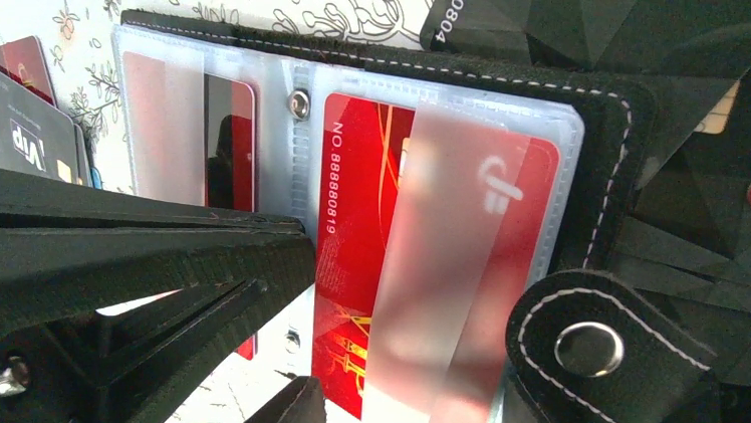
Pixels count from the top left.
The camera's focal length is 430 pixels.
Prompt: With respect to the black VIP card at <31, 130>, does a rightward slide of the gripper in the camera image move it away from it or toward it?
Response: away from it

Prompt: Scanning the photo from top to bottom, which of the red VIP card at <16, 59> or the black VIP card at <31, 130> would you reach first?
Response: the red VIP card

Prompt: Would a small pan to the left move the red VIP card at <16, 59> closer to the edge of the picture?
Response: no

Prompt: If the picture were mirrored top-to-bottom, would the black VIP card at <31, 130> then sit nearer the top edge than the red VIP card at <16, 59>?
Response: yes

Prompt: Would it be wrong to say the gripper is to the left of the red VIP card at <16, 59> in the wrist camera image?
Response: yes

